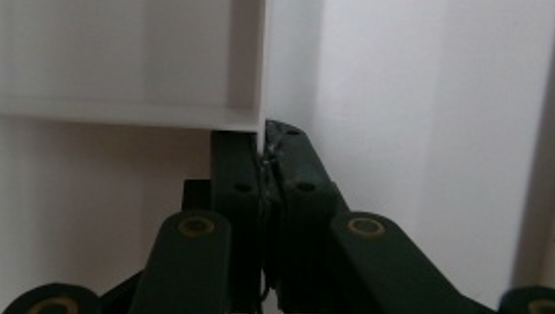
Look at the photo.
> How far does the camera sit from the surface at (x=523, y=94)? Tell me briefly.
171mm.
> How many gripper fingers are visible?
Two fingers
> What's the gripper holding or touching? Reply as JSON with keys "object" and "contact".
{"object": "edge of a thin pale upright panel", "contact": "appears to be between the fingertips"}
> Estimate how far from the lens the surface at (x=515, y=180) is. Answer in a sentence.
Its depth is about 176mm.
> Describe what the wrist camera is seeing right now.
A dark gripper reaches in from the bottom of the frame, with its fingers brought together around the edge of a thin pale upright panel. Behind it are plain whitish surfaces that look like the inside of a shelf or cabinet, with a horizontal ledge on the left. The lower left area is in shadow.
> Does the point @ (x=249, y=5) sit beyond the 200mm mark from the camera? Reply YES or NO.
NO
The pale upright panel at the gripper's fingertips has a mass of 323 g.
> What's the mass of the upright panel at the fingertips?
The upright panel has a mass of 323 g.
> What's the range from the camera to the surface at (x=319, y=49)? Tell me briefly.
166mm, roughly.
